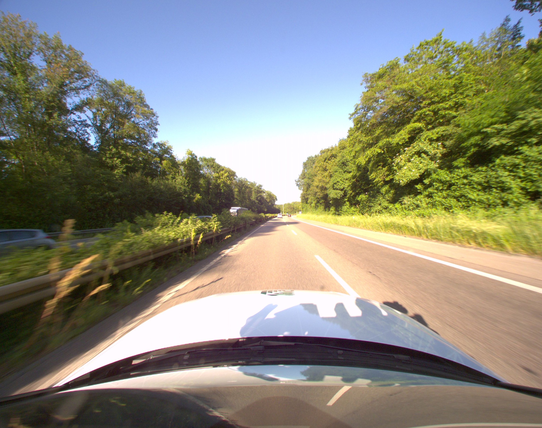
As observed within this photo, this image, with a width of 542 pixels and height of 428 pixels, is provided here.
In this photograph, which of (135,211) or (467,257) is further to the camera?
(135,211)

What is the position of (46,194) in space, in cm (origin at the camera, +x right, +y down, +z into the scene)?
(-2029, -166, 1804)

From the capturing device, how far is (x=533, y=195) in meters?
10.6

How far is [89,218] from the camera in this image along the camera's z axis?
71.0 ft

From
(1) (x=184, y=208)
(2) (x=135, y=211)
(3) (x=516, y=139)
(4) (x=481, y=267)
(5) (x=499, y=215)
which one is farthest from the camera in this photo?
(1) (x=184, y=208)

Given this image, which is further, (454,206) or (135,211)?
(135,211)

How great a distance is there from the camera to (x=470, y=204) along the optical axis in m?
12.7

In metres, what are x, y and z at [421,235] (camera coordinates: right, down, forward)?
(8.36, 1.28, 11.58)

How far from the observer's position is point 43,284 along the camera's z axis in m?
2.75

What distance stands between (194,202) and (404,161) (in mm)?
45064

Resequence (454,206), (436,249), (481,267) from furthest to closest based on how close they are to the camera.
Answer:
(454,206)
(436,249)
(481,267)

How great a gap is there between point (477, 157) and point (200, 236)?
63.7 ft

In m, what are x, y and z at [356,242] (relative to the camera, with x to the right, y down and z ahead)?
(4.17, 1.52, 10.42)

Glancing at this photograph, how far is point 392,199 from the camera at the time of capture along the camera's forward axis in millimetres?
21516

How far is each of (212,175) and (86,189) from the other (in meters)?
47.5

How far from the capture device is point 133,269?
4.42 m

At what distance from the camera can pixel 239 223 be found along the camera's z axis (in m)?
15.7

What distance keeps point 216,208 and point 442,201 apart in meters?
67.5

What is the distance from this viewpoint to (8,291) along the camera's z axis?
2325 millimetres

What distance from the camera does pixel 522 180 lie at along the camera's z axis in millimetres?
10192

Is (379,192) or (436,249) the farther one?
(379,192)

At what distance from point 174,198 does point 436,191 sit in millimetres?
39485

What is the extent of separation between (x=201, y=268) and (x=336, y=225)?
70.5 feet
